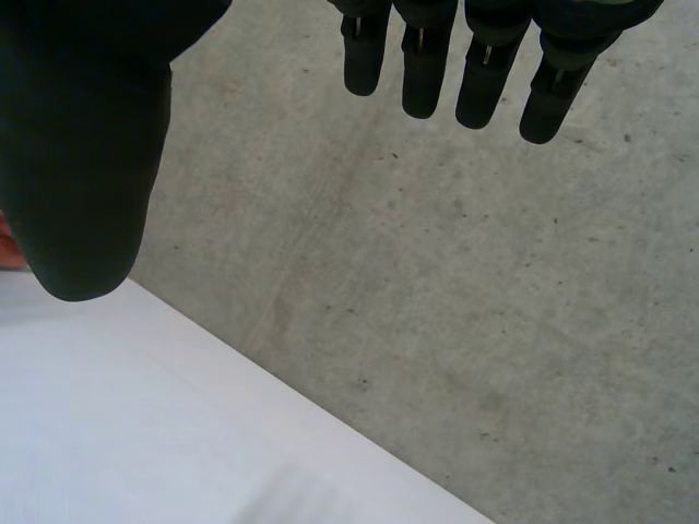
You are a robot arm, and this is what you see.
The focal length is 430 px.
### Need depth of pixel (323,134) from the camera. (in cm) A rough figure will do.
73 cm

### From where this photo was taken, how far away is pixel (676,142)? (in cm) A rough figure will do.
60 cm

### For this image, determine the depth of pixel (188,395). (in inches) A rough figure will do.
22 in

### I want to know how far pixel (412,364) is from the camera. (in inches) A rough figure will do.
27 in

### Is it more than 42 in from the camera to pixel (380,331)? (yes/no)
no

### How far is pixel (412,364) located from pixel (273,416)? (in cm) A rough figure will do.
23 cm

